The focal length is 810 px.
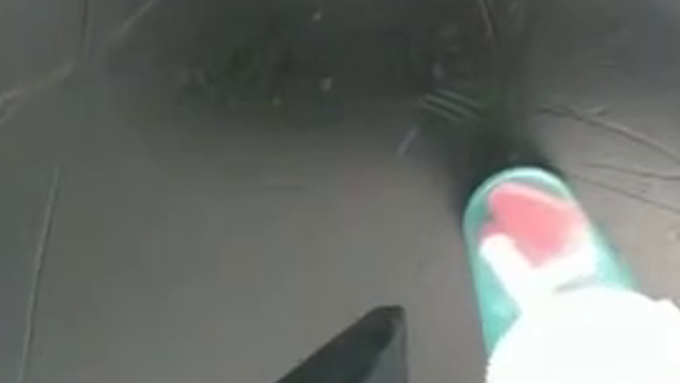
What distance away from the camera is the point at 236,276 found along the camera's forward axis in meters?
0.165

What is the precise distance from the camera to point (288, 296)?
0.165 metres

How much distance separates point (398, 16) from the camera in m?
0.145

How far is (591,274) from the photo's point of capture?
0.318 feet

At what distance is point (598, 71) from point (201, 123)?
0.073m

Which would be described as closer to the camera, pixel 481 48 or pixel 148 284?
pixel 481 48

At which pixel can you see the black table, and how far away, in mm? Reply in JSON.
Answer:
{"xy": [6, 138], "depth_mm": 161}

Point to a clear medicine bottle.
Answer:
[566,326]

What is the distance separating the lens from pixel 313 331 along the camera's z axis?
0.167 m

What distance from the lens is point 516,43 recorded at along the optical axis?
0.144 metres

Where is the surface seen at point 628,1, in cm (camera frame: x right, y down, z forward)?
(5.1, -3.4, 13.9)

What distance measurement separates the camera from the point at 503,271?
0.109 meters

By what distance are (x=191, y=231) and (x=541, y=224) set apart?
7.2 centimetres

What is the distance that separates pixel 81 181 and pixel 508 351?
10.1 cm

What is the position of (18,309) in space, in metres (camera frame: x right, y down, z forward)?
(-0.061, 0.023, 0.172)

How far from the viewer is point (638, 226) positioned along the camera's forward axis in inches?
6.00

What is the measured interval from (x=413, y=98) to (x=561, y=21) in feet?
0.099
